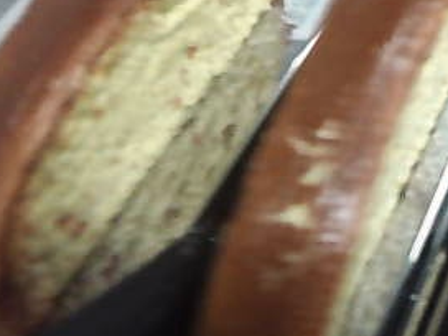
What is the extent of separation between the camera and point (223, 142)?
0.174 meters

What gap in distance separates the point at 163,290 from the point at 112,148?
51mm

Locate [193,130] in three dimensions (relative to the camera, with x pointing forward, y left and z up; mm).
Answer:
(174, 7, 9)

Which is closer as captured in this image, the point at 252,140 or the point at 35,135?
the point at 35,135

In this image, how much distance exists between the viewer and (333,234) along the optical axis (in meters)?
0.102

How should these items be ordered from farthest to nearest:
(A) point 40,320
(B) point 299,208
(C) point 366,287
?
(A) point 40,320 > (C) point 366,287 > (B) point 299,208

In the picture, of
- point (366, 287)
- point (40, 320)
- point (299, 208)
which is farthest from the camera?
point (40, 320)

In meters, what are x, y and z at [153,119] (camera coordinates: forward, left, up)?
(0.163, 0.015, 0.010)

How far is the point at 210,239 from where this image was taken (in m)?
0.136

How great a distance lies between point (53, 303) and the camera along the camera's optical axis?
0.158m

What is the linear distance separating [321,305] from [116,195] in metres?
0.071

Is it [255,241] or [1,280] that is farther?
[1,280]

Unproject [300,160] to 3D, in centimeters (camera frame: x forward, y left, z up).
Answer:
(10.5, -1.1, 0.1)

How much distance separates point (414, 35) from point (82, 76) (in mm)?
61

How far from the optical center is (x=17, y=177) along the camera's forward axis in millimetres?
138

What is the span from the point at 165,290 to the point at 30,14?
65 millimetres

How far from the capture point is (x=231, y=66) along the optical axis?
7.11 inches

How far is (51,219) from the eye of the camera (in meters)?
0.148

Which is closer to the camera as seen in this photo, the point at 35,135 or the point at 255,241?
the point at 255,241

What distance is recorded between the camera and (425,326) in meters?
0.134

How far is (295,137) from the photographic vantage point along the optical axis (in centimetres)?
10.7
